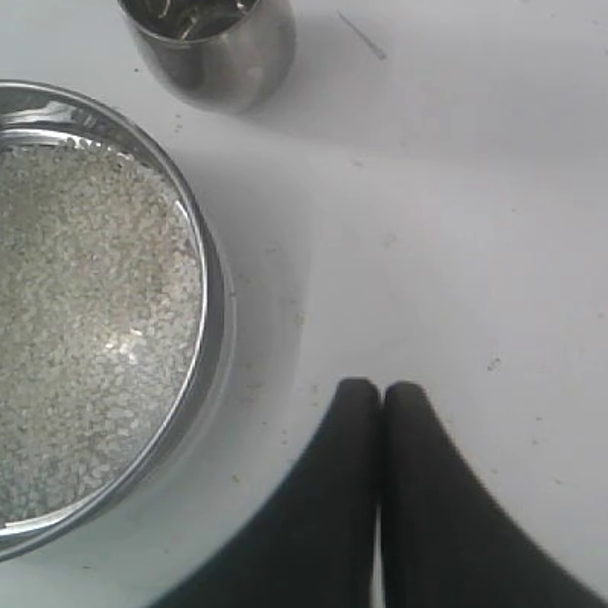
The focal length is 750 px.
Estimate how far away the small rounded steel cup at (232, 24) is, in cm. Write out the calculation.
Actual size ≈ 8.7 cm
Endpoints: (125, 24), (294, 24)
Apparent size = 294 - 125 = 169 px
Distance from the camera = focal length * actual size / apparent size = 750 * 8.7 / 169 = 38.6 cm
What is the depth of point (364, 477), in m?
0.089
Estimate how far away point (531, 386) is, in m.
0.367
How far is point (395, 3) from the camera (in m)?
0.436
